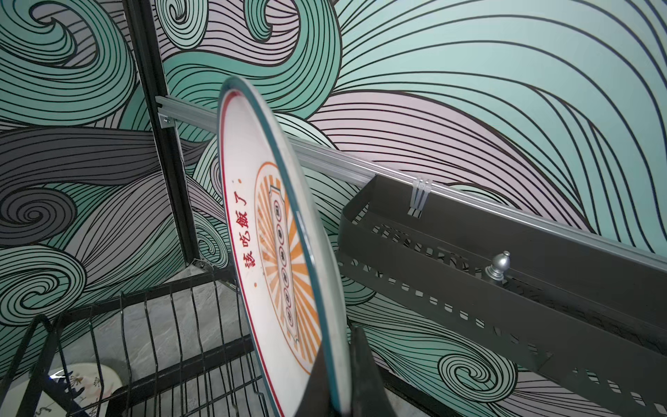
Is the spot at [575, 339] further away from the camera than the spot at [212, 129]?
Answer:
No
Depth of the spot at [409, 87] from the viewer?
Answer:
29.2 centimeters
What's the distance from my viewpoint to the spot at [371, 129]?
Answer:
33.3 centimeters
How far is the spot at [421, 183] from me, looking through this camera?
Answer:
29.1 centimeters
The spot at [585, 241] closer than the spot at [122, 198]?
Answer:
Yes
Could you work out the distance between the spot at [212, 129] and the spot at [585, 241]?
Answer:
54.7 centimeters
